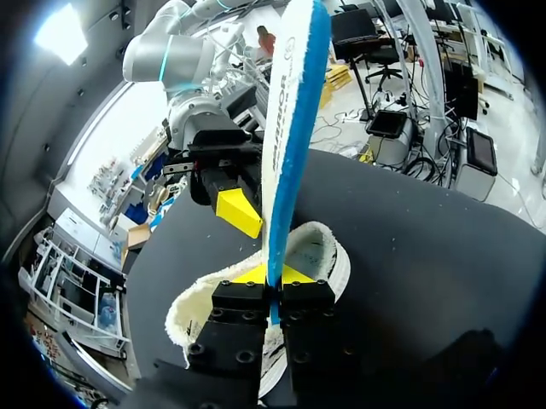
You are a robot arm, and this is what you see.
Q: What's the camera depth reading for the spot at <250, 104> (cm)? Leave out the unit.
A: 120.2
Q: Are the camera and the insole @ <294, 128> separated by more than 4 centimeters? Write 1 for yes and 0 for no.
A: 1
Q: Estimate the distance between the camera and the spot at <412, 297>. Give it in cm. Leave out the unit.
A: 11.4
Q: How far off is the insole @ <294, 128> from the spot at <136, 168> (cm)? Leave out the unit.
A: 456.4
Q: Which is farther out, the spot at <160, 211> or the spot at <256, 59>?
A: spot at <256, 59>
